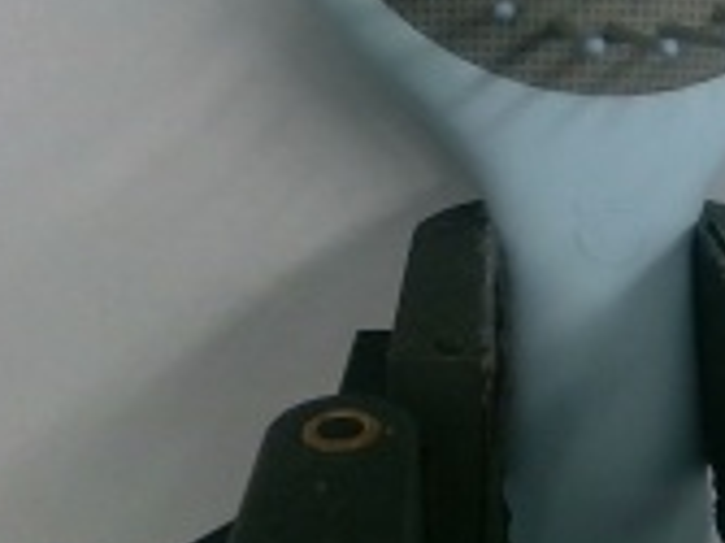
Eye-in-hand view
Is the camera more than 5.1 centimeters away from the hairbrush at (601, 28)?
yes
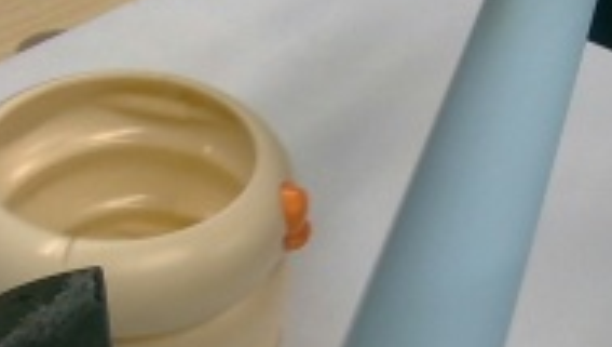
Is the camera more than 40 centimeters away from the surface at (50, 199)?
no
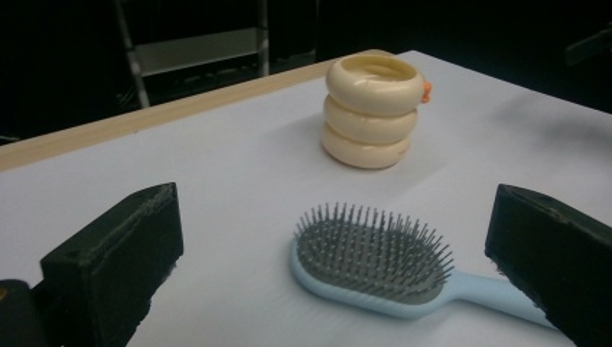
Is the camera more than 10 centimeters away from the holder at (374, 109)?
yes
